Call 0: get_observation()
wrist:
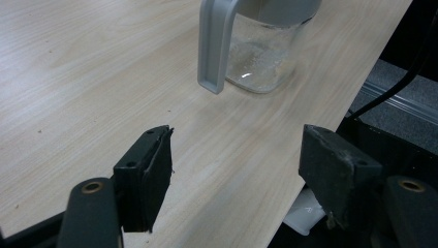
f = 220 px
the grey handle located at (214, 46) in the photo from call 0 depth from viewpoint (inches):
6
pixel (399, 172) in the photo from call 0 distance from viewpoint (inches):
13
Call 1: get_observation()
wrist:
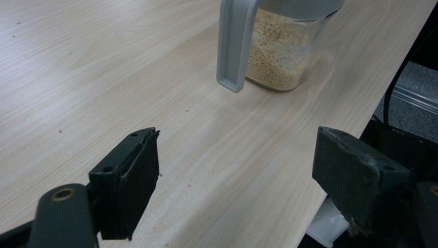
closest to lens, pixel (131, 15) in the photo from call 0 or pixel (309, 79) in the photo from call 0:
pixel (309, 79) in the photo from call 0
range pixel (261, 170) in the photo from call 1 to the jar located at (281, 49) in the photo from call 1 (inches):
4
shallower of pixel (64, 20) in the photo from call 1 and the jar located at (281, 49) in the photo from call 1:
jar located at (281, 49) in the photo from call 1
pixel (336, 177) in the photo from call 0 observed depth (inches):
3
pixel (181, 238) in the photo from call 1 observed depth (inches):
5
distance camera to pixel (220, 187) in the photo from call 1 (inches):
6
